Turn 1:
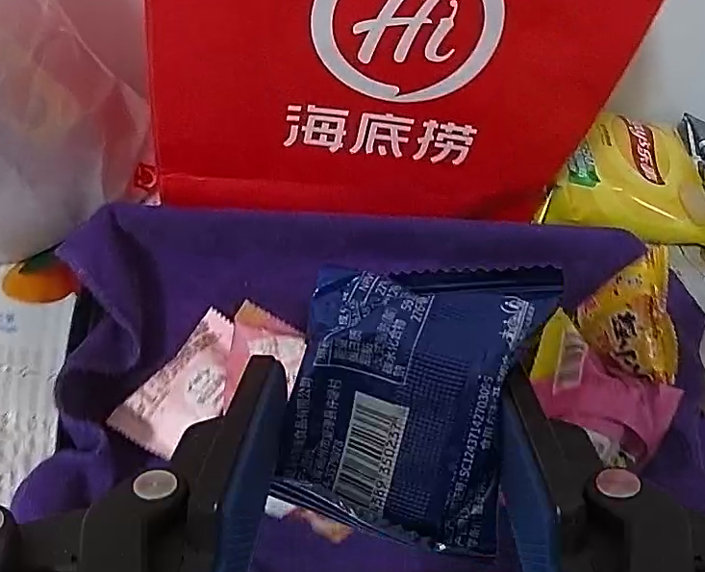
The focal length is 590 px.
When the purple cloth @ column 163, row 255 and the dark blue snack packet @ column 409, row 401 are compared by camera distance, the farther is the purple cloth.
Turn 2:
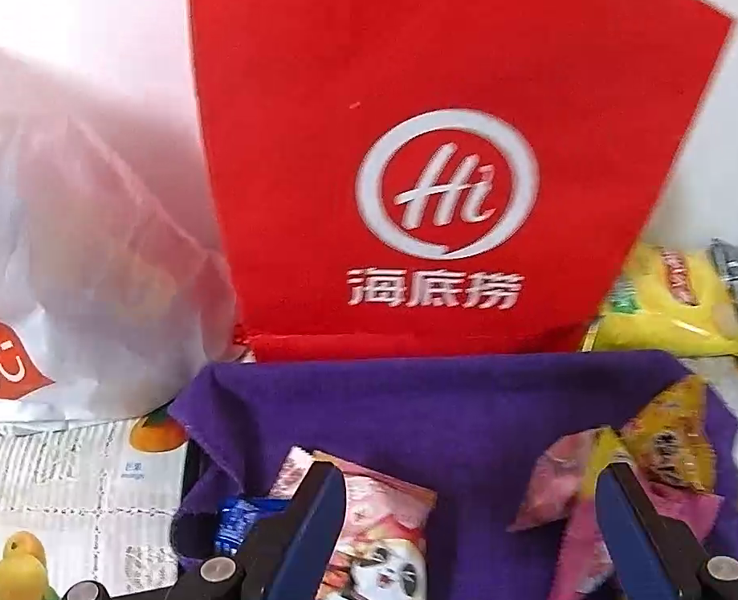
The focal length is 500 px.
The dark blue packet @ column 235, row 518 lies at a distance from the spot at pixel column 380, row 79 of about 21.9 cm.
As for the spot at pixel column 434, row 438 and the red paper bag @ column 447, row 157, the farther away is the spot at pixel column 434, row 438.
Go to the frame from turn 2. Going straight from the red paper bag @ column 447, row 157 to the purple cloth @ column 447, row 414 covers 16.8 cm.
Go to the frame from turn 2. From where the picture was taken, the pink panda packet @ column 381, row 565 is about 19.5 cm away.
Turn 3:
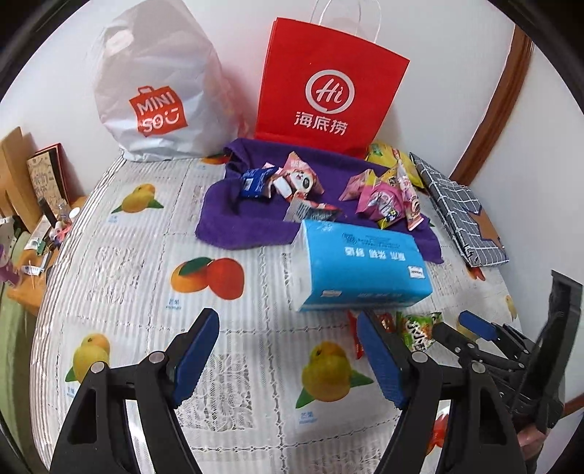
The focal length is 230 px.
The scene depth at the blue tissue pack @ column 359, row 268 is 20.9 cm.
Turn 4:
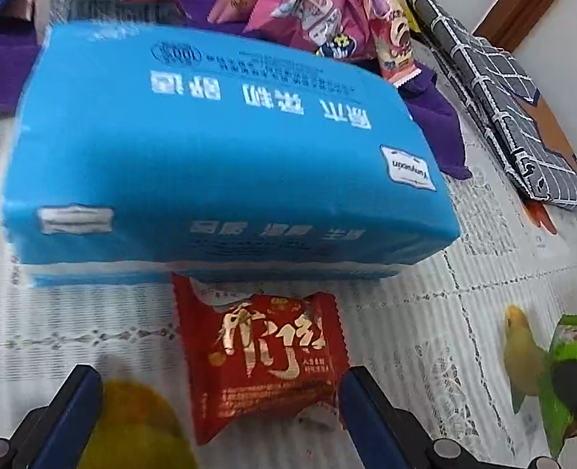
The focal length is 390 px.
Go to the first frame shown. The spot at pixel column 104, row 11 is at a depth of 31.7 cm.
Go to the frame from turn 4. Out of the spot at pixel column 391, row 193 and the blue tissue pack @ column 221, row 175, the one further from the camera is the spot at pixel column 391, row 193.
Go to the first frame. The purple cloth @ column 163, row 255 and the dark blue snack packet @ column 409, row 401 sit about 23.2 cm from each other.
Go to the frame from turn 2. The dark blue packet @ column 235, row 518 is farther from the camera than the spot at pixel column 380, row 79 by 4.7 cm.
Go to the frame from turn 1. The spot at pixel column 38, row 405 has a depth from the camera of 26.2 cm.
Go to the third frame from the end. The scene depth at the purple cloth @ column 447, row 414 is 31.0 cm.
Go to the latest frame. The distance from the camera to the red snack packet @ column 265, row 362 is 11.3 cm.
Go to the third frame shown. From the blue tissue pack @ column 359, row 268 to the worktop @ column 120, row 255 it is 27.6 cm.
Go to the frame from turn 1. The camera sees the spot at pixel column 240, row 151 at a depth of 28.8 cm.
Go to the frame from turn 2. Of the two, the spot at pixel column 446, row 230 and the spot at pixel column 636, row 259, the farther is the spot at pixel column 636, row 259.
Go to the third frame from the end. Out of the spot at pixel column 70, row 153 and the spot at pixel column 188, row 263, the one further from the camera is the spot at pixel column 188, row 263.
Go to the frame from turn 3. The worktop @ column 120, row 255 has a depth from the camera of 22.1 cm.
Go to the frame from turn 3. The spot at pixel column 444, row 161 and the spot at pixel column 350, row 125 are 45.4 cm apart.
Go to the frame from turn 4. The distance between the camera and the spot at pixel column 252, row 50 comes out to 12.9 cm.
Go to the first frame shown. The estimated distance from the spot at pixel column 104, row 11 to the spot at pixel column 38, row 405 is 23.6 cm.
